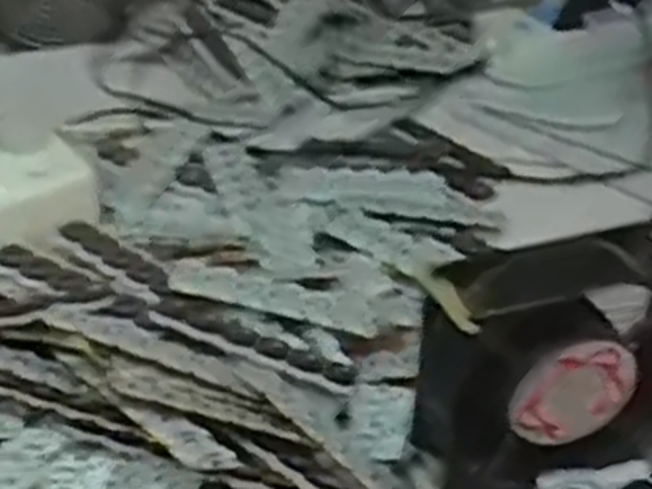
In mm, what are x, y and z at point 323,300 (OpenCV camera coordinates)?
(-1, 29, 565)

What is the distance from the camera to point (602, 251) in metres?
0.474

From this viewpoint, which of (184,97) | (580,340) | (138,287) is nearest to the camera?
(580,340)

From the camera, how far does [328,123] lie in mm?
784

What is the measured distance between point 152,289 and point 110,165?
0.683 feet

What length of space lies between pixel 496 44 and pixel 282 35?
0.554ft

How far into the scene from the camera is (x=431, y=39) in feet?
2.918

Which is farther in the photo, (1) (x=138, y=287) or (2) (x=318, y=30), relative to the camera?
(2) (x=318, y=30)

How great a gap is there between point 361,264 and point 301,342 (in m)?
0.090

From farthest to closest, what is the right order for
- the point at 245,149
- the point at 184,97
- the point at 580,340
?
the point at 184,97 > the point at 245,149 > the point at 580,340

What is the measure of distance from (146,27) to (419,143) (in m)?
0.289

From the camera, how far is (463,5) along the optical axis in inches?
36.20

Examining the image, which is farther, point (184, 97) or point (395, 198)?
point (184, 97)

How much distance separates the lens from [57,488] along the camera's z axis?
0.427 metres

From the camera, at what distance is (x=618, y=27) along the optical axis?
0.822 metres

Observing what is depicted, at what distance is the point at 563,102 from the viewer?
2.559ft

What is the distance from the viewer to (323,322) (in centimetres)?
55.2

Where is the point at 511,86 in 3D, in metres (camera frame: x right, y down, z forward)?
(0.136, -0.115, 0.800)

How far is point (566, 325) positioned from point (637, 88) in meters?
0.375

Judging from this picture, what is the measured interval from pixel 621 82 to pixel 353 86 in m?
0.194

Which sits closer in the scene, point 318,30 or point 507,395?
point 507,395

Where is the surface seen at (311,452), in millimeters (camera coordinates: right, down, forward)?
(-7, 94, 481)

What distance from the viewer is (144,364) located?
1.605 feet
